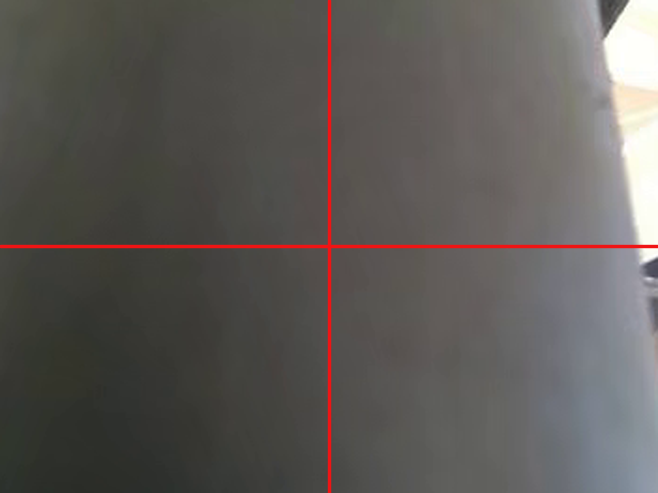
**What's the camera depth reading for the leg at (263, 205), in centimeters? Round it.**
4

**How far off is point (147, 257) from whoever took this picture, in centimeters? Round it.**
4

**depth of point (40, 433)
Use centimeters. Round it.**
4

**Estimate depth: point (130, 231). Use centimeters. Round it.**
4

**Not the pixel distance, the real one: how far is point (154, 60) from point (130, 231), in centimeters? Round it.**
1

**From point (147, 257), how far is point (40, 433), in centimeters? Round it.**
1

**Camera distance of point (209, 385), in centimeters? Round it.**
4

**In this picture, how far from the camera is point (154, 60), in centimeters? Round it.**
5

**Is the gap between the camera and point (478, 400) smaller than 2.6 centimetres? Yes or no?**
No.

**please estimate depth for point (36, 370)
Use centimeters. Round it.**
4

